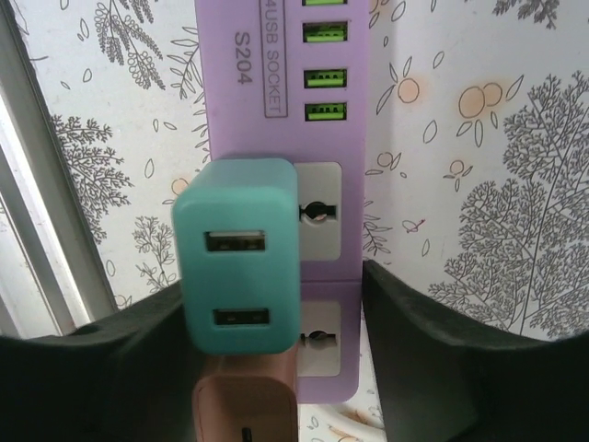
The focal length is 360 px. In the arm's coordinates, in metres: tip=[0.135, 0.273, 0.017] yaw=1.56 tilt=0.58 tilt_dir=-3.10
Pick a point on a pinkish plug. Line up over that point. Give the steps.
Pinkish plug: pixel (249, 401)
Spot straight below the gripper: (292, 266)
Offset right in the picture ≈ -0.007 m
Offset up in the picture ≈ -0.008 m
Picture right, in the arm's axes = (cos(yaw), sin(yaw)) = (cos(1.56), sin(1.56)) = (0.011, 1.000)
Picture up, in the arm's axes = (-sin(yaw), cos(yaw)) = (-1.000, 0.011)
Move = offset right × picture right + offset up × picture up = -0.007 × (0.011, 1.000) + (-0.008) × (-1.000, 0.011) = (0.008, -0.007) m
Goal = tip + move = (0.135, 0.273) + (0.008, -0.007) = (0.143, 0.266) m
Distance to move = √(0.008² + (-0.007)²) = 0.011 m
Lined up to begin with (within 0.02 m)? 0.011 < 0.02, so yes
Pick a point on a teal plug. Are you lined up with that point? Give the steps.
Teal plug: pixel (241, 259)
Spot straight below the gripper: (292, 266)
Offset right in the picture ≈ -0.006 m
Offset up in the picture ≈ 0.033 m
Picture right, in the arm's axes = (cos(yaw), sin(yaw)) = (cos(1.56), sin(1.56)) = (0.011, 1.000)
Picture up, in the arm's axes = (-sin(yaw), cos(yaw)) = (-1.000, 0.011)
Move = offset right × picture right + offset up × picture up = -0.006 × (0.011, 1.000) + 0.033 × (-1.000, 0.011) = (-0.033, -0.006) m
Goal = tip + move = (0.135, 0.273) + (-0.033, -0.006) = (0.102, 0.267) m
Distance to move = √((-0.033)² + (-0.006)²) = 0.034 m
Lined up (within 0.02 m)? 0.034 ≥ 0.02, so no
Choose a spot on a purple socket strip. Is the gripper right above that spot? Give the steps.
Purple socket strip: pixel (281, 138)
Spot straight below the gripper: (292, 266)
Offset right in the picture ≈ -0.003 m
Offset up in the picture ≈ 0.054 m
Picture right, in the arm's axes = (cos(yaw), sin(yaw)) = (cos(1.56), sin(1.56)) = (0.011, 1.000)
Picture up, in the arm's axes = (-sin(yaw), cos(yaw)) = (-1.000, 0.011)
Move = offset right × picture right + offset up × picture up = -0.003 × (0.011, 1.000) + 0.054 × (-1.000, 0.011) = (-0.054, -0.002) m
Goal = tip + move = (0.135, 0.273) + (-0.054, -0.002) = (0.081, 0.271) m
Distance to move = √((-0.054)² + (-0.002)²) = 0.054 m
Lined up (within 0.02 m)? 0.054 ≥ 0.02, so no
